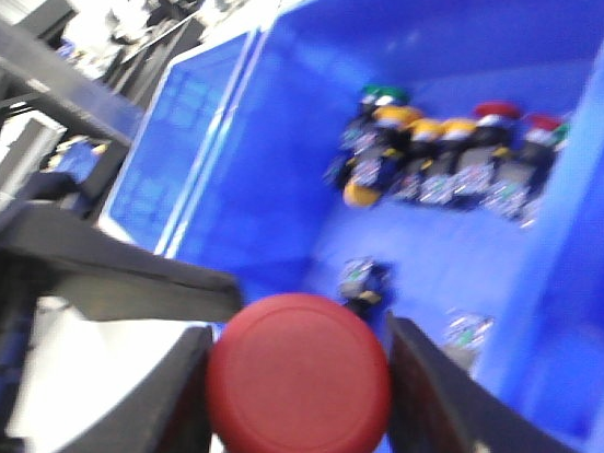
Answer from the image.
How far do you reckon the spot at 597,254 is from the spot at 167,194?
A) 85.4 centimeters
B) 193.0 centimeters
C) 128.4 centimeters
D) 56.8 centimeters
-> A
In this picture, how far from the camera is the spot at 36,298?
A) 17.4 centimeters
B) 24.4 centimeters
-> A
So is the spot at 597,254 further from the camera than 30 centimeters, would you say?
A) Yes
B) No
-> B
From the viewpoint of this shot, is the spot at 428,444 under 20 centimeters away?
A) No
B) Yes
-> B
If I'm looking through this camera, how far away is the spot at 332,277?
A) 59.0 centimeters
B) 117.9 centimeters
C) 235.3 centimeters
-> A
Is the spot at 219,208 nearer the camera than the spot at 28,452 is?
A) Yes
B) No
-> B
From the camera, how far is the spot at 167,194?
A) 52.3 centimeters
B) 98.3 centimeters
C) 27.8 centimeters
-> B
